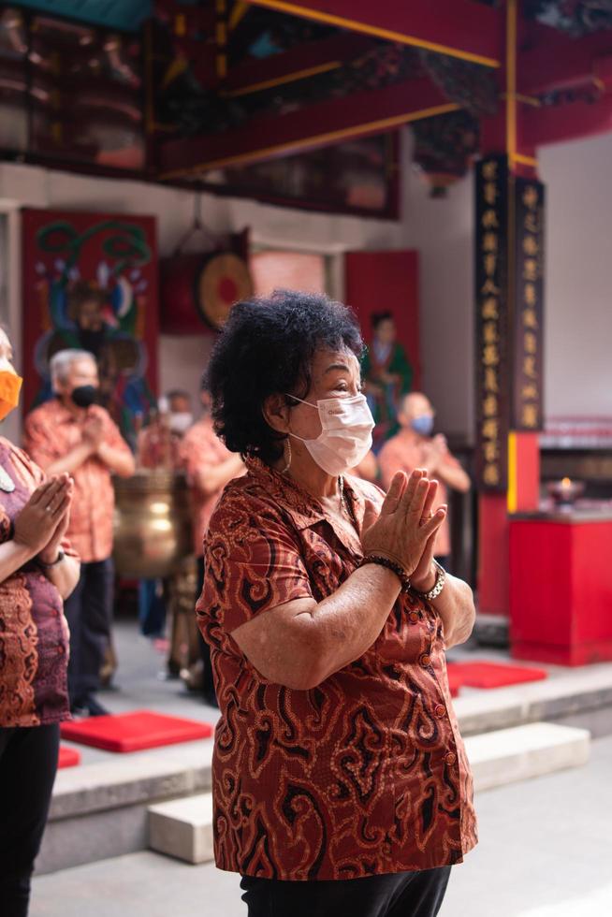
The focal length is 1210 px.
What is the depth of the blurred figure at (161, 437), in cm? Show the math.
Edges: (163, 395), (154, 469)
Physical size ≈ 34.9 cm
Size in the image = √((163 - 154)² + (469 - 395)²) = 75 px
Distance = focal length · physical size / size in the image = 1210 · 34.9 / 75 = 563.1 cm
